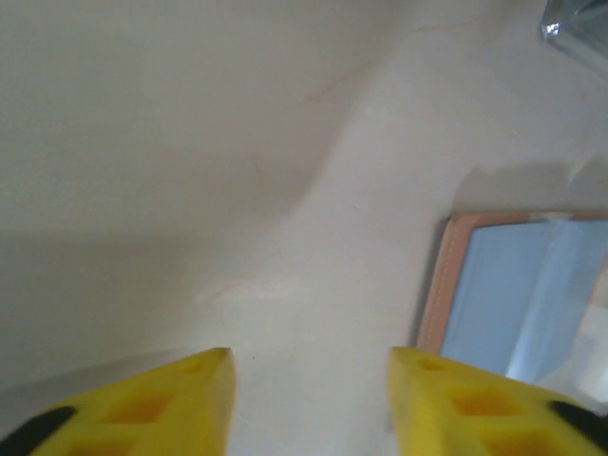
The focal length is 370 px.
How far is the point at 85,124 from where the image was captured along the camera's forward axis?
0.077m

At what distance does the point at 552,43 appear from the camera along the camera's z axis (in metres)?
0.148

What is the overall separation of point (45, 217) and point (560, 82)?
193mm

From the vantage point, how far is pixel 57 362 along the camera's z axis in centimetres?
8.8

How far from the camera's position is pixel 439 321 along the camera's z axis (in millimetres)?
155

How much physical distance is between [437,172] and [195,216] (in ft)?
0.289

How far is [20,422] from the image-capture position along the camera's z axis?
0.285 feet

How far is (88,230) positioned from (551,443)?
3.75 inches

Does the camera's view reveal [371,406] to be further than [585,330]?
No

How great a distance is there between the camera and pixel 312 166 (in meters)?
0.108

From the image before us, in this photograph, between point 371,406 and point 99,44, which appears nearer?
point 99,44

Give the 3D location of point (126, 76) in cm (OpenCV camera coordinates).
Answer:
(-3.7, -3.2, 7.8)

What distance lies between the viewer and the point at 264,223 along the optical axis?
0.105 meters

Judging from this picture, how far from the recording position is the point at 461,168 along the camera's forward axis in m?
0.142

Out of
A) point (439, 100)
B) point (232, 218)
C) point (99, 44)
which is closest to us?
point (99, 44)

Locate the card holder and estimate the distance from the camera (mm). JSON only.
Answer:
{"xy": [513, 285], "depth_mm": 168}

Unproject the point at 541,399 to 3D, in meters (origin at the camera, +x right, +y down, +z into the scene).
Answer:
(0.042, 0.030, 0.065)

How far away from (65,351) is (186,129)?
6.0cm
